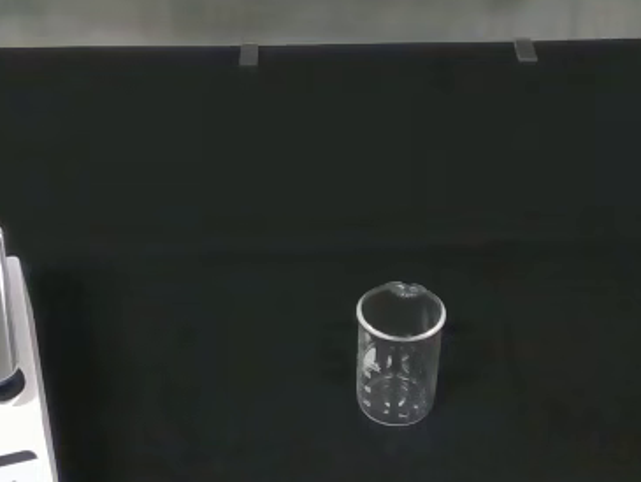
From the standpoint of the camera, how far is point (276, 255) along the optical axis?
31.64 inches

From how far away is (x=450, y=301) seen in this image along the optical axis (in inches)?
30.04

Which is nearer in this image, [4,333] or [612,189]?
[4,333]

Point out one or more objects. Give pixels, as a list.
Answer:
- beaker [401, 356]

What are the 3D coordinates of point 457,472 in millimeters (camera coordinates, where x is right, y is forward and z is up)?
(82, 639, -139)

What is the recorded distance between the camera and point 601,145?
3.030 feet

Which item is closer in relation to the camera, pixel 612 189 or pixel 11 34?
pixel 612 189

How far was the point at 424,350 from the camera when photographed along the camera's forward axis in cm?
64.7

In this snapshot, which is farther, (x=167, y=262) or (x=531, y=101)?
(x=531, y=101)

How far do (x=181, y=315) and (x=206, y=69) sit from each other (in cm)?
34.9

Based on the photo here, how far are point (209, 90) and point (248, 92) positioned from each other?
3.6 cm

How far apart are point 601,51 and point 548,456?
0.526m

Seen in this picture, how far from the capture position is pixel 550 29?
1224mm

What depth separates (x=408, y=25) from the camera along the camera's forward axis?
3.985ft

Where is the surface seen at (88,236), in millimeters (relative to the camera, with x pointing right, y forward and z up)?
(-177, 820, 3)

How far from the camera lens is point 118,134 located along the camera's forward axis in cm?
93.4

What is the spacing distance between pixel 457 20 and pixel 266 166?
41.6cm

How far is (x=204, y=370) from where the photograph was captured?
0.707 metres
